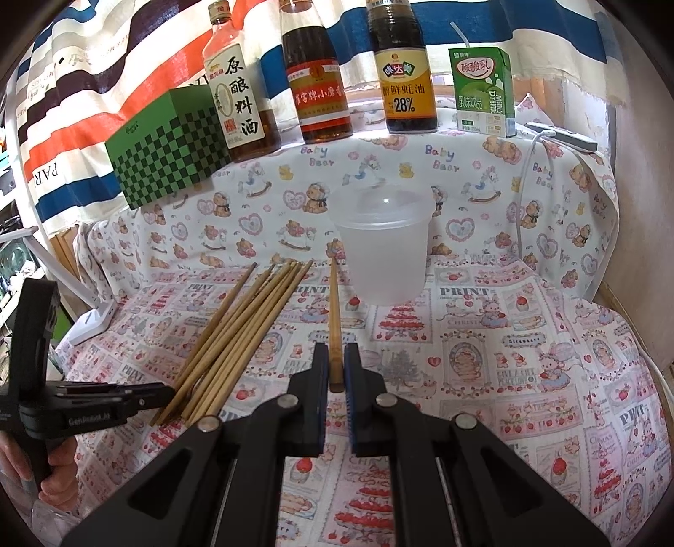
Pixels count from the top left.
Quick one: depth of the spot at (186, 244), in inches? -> Somewhere near 14.1 in.
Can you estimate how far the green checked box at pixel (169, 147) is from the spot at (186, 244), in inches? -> They're about 6.5 in apart.
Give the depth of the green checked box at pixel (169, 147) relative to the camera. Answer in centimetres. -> Maybe 23.7 cm.
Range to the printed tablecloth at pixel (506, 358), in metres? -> Roughly 0.170 m from the viewpoint.
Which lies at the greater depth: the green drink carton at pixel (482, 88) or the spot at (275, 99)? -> The spot at (275, 99), it's more distant.
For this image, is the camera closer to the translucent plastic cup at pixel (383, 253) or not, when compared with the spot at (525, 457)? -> no
